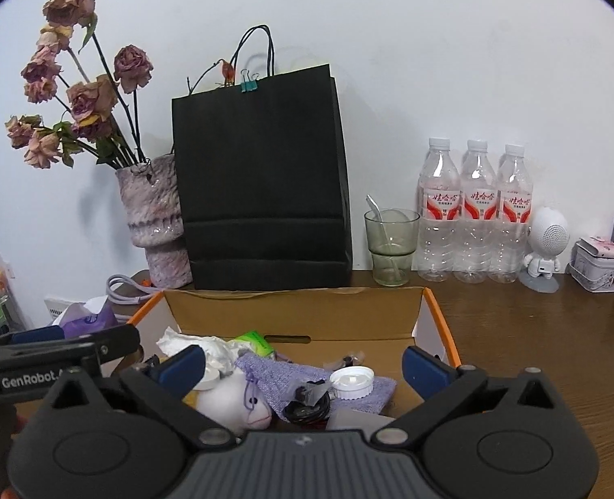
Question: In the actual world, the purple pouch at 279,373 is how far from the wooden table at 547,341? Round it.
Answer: 0.33m

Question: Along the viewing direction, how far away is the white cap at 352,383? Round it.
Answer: 0.24m

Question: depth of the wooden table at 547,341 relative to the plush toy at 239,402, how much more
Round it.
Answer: 0.07m

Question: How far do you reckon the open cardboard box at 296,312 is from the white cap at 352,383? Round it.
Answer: 0.12m

